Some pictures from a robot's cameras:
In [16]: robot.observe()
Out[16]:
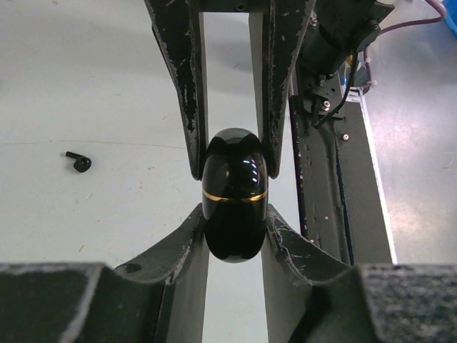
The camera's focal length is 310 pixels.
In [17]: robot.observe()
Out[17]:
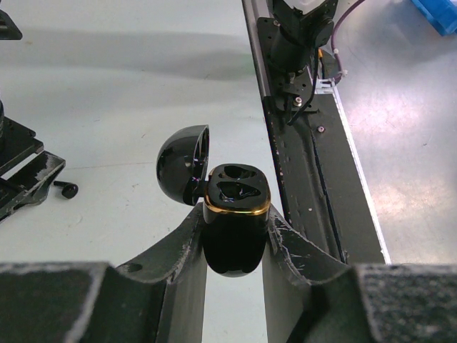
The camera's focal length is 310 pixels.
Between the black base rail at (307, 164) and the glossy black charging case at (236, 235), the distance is 0.35 m.
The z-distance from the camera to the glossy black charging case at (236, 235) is 0.10 m.
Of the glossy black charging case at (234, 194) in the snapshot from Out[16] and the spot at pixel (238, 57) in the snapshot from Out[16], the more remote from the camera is the spot at pixel (238, 57) in the snapshot from Out[16].
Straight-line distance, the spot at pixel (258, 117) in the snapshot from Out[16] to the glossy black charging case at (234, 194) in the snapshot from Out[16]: 0.04 m.
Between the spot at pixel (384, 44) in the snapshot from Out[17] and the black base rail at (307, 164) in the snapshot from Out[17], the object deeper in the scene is the spot at pixel (384, 44) in the snapshot from Out[17].
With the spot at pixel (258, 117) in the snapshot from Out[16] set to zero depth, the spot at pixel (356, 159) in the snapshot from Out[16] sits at 0.32 m.
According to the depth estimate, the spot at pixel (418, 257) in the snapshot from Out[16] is 0.40 m from the camera.
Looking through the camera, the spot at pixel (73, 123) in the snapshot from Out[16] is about 0.36 m away.
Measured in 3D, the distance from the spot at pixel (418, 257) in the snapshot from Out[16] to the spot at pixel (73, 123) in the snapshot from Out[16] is 0.47 m.
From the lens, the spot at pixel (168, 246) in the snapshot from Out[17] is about 0.09 m away.
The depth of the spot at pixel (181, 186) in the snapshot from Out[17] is 0.10 m.
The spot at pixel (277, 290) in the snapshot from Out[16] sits 0.08 m from the camera.
